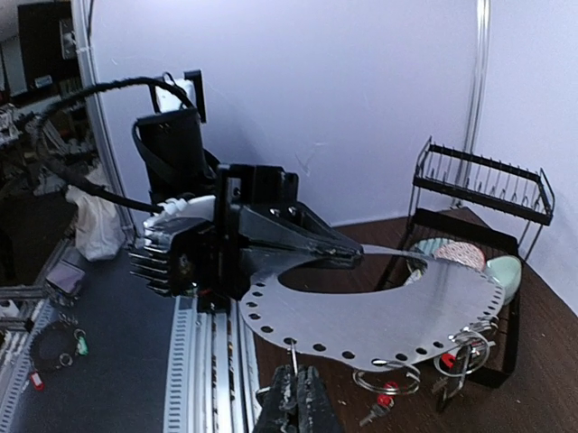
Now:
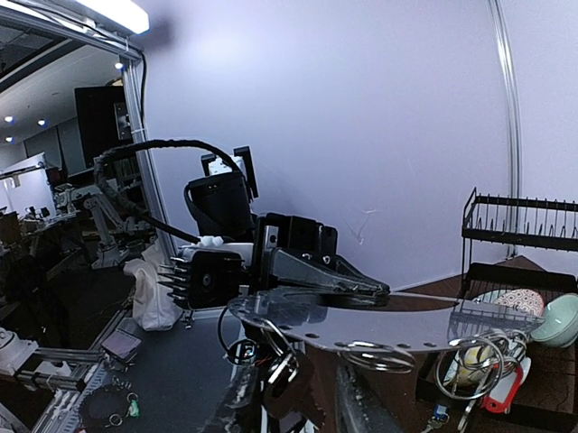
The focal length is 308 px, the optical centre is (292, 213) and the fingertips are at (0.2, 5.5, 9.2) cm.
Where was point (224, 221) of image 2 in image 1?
[176, 163]
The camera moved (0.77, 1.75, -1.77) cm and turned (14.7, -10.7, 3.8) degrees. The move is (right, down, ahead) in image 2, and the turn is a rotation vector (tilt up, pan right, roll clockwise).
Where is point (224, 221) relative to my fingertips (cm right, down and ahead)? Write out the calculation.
Match in image 1: (176, 163)
Lens distortion: too large to triangulate
Estimated depth: about 28.1 cm
Right of the camera: about -6.4 cm
Down from the camera: about 0.7 cm
From the fingertips = (right, down, depth) - fingertips = (-6.4, 0.7, 28.1) - (0.2, 5.5, 9.2) = (-6.6, -4.8, 18.9) cm
Would the fingertips close on that exact spot? no
